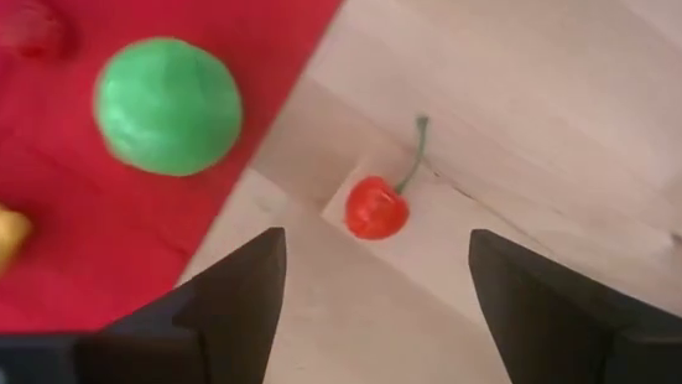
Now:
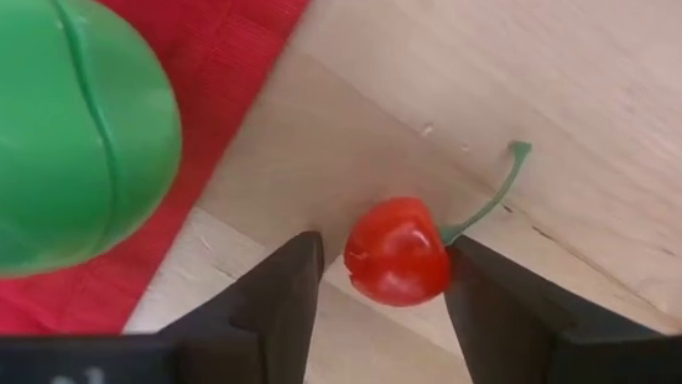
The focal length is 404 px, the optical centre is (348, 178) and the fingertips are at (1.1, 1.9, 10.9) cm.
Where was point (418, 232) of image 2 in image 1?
[384, 193]
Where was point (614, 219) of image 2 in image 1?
[513, 185]
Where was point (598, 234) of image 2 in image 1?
[505, 196]
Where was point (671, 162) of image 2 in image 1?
[549, 147]
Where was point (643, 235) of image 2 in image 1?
[537, 199]
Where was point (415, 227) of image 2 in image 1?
[381, 191]
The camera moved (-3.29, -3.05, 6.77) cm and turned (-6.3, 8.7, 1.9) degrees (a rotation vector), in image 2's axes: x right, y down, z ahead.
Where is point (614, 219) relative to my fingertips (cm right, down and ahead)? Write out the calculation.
Same point in image 1: (513, 185)
Lens distortion: small
Corrected for the turn = (513, 185) rotated by (6.3, -8.7, -1.9) degrees = (445, 137)
Shift in x = 445 - 614 = -169 px
Pixels from centre = 445 - 348 = 97 px
Depth = (focal length * move right - pixels from centre * move ahead) / shift = (404 * (-3.29) - 97 * 6.77) / (-169) = (-1329.16 - 656.69) / (-169) = -1985.85 / (-169) = 11.8 cm
Right of the camera = (x - centre x) * depth / focal length = (614 - 348) * 11.8 / 404 = 7.8 cm
Down from the camera = (y - centre y) * depth / focal length = (219 - 178) * 11.8 / 404 = 1.2 cm
From the fingertips = (right, down, depth) - fingertips = (7.8, 1.2, 11.8) - (1.1, 1.9, 10.9) = (6.7, -0.7, 0.9) cm
Between the fingers? no
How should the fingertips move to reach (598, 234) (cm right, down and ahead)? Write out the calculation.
Same point in image 1: (505, 196)
Lens distortion: small
Corrected for the turn = (505, 196) rotated by (6.3, -8.7, -1.9) degrees = (438, 148)
Shift in x = 438 - 598 = -160 px
Pixels from centre = 438 - 348 = 90 px
Depth = (focal length * move right - pixels from centre * move ahead) / shift = (404 * (-3.29) - 90 * 6.77) / (-160) = (-1329.16 - 609.3) / (-160) = -1938.46 / (-160) = 12.1 cm
Right of the camera = (x - centre x) * depth / focal length = (598 - 348) * 12.1 / 404 = 7.5 cm
Down from the camera = (y - centre y) * depth / focal length = (234 - 178) * 12.1 / 404 = 1.7 cm
From the fingertips = (right, down, depth) - fingertips = (7.5, 1.7, 12.1) - (1.1, 1.9, 10.9) = (6.4, -0.2, 1.2) cm
Between the fingers? no
